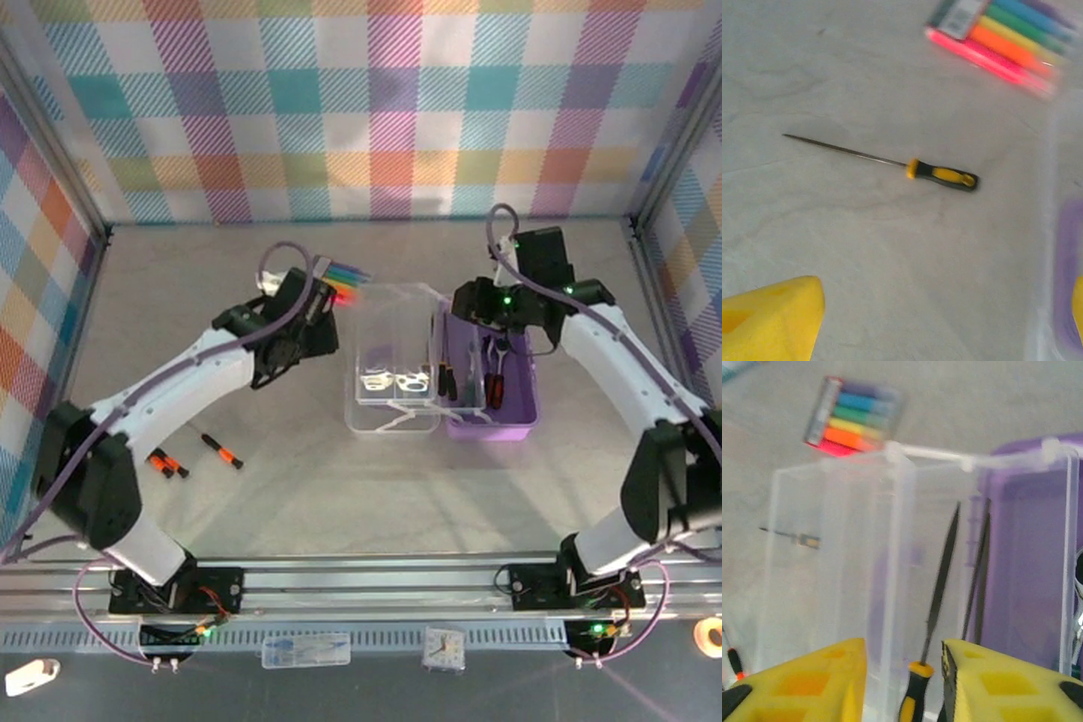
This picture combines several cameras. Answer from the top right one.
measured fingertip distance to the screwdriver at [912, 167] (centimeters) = 16.2
